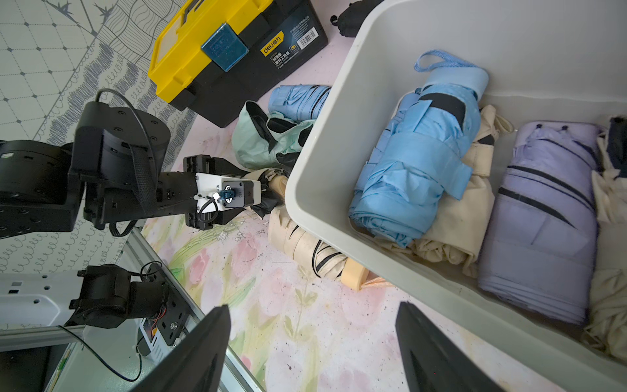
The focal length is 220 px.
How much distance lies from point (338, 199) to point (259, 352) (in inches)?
9.83

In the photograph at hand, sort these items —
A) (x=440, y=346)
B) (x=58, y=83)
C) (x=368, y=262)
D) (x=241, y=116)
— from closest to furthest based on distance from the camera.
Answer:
(x=440, y=346) < (x=368, y=262) < (x=241, y=116) < (x=58, y=83)

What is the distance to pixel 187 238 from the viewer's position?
507 mm

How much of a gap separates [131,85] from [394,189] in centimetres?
73.2

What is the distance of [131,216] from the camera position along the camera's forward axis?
25.6cm

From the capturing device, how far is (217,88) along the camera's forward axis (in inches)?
18.52

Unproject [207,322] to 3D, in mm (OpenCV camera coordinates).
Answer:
(-37, 44, 80)

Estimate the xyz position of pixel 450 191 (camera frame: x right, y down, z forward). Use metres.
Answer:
(0.121, 0.000, 0.190)

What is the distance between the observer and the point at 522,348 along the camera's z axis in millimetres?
94

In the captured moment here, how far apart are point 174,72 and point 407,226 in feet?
1.60

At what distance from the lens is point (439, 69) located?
222mm

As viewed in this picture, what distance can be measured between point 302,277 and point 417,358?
10.08 inches

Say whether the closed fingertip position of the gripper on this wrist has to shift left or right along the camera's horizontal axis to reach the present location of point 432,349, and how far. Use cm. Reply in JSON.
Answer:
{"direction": "right", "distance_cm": 3.8}

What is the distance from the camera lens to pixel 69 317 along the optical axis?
13.04 inches

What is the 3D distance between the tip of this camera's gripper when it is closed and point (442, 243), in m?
0.15

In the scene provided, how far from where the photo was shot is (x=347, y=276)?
0.844ft

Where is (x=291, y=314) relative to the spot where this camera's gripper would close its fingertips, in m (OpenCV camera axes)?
(-0.027, 0.112, 0.218)

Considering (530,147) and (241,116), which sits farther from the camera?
(241,116)

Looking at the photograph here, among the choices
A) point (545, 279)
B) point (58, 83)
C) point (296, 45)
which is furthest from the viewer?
point (58, 83)

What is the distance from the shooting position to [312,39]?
43.7 cm

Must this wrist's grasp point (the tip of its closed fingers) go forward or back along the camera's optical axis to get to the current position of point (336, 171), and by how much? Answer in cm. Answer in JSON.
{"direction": "forward", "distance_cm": 13.2}

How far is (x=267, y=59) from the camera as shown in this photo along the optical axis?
449mm

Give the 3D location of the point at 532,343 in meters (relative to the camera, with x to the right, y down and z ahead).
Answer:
(0.094, 0.060, 0.093)

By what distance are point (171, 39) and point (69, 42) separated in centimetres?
27.0

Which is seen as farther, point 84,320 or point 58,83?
point 58,83

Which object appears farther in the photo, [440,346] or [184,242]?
[184,242]

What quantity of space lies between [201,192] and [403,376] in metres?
0.32
